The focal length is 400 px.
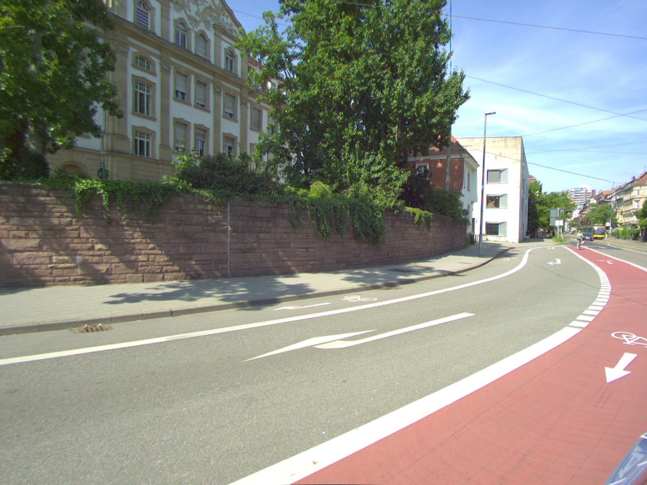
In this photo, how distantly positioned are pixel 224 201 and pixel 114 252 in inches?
123

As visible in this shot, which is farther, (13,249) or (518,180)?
(518,180)

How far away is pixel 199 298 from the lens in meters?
8.83

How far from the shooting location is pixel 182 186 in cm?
1109

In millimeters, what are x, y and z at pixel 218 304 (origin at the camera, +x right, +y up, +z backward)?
(-2174, -1224, -8360)

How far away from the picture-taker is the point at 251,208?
40.3 ft

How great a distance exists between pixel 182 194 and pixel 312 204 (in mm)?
4338

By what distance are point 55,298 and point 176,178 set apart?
19.6 feet

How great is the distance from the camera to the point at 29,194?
944 cm

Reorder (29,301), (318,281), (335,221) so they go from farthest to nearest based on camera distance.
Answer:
(335,221) > (318,281) > (29,301)

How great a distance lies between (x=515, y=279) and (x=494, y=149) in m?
45.0

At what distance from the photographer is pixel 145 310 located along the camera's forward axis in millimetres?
7551

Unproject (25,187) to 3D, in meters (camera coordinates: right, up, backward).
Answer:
(-6.85, 1.23, -9.39)

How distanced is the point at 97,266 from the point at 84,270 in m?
0.30

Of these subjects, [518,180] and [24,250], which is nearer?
[24,250]

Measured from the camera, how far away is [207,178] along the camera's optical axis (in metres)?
12.1

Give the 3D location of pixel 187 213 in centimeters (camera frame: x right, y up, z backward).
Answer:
(-376, 78, -1120)

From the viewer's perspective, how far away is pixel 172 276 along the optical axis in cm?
1104

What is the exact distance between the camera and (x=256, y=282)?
36.9 ft

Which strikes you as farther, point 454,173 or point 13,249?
point 454,173

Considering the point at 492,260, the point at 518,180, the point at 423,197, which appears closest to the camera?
the point at 492,260

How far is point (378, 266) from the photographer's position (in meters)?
15.8

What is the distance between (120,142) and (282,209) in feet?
71.3
